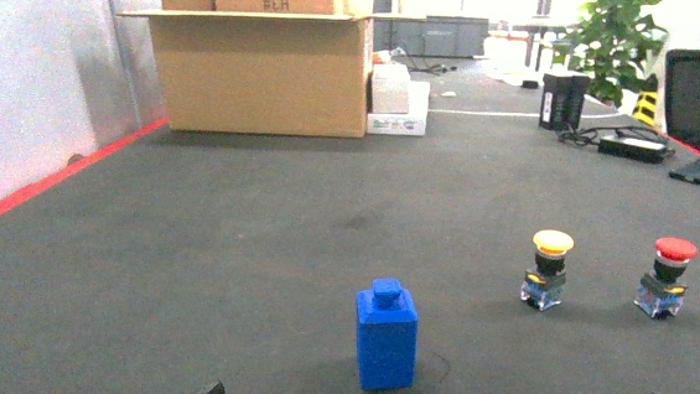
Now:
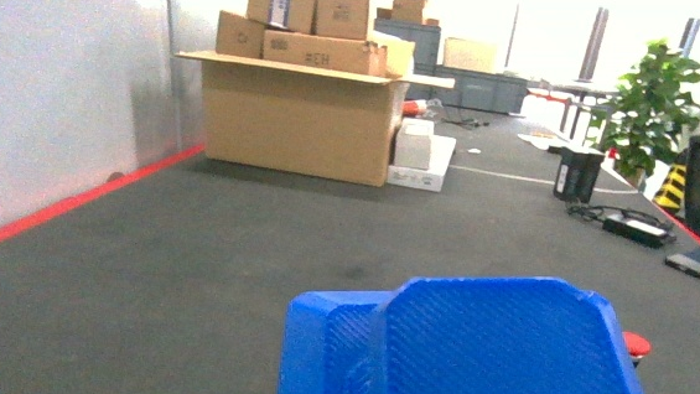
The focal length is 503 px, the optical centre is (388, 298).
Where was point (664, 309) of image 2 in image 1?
[683, 219]
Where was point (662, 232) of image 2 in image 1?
[661, 146]
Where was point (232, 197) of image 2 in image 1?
[206, 165]
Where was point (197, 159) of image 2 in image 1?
[161, 132]
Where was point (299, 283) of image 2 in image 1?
[299, 239]
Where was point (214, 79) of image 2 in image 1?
[166, 39]
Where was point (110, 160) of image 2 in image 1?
[67, 141]
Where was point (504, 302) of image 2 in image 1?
moved
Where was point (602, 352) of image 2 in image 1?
on the gripper
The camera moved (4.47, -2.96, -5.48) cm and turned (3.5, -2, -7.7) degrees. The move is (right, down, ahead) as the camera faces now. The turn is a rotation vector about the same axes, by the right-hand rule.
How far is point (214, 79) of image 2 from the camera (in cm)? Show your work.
In image 1: (166, 39)
Lens distortion: small
With the camera's turn undone = (166, 39) rotated by (-3.5, 2, 7.7) degrees = (226, 55)
Shift in y = 55 - 79 = -24 px
Pixels from centre = 55 - 298 = -243 px
Depth = (focal length * move down - pixels from centre * move ahead) / shift = (503 * (-2.96) - (-243) * (-5.48)) / (-24) = (-1488.88 - 1331.64) / (-24) = -2820.52 / (-24) = 117.5 cm
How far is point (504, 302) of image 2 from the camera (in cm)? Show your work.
In image 1: it moved, so can't triangulate
Depth by eye ~ 6.9 cm
